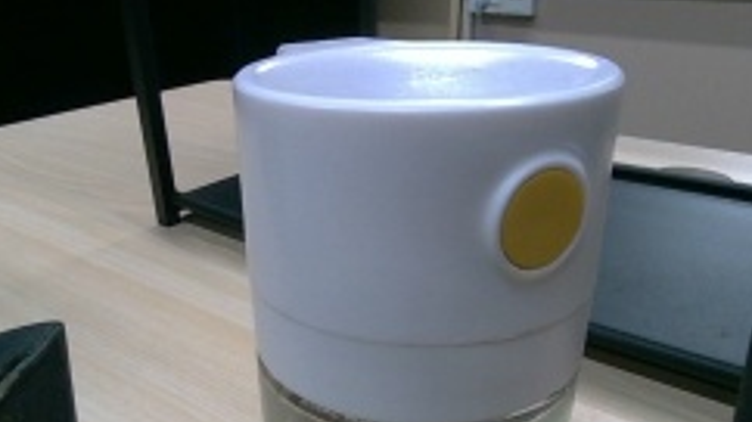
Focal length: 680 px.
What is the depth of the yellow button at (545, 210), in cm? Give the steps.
Actual size ≈ 1.5 cm
Edges: (519, 264), (566, 170)
Size in pixels = √((566 − 519)² + (264 − 170)²) = 105 px
Distance = focal length × actual size ÷ size in pixels = 680 × 1.5 ÷ 105 = 9.7 cm
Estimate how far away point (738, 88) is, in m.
1.421
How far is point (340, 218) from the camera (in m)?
0.099
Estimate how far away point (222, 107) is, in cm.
65.9
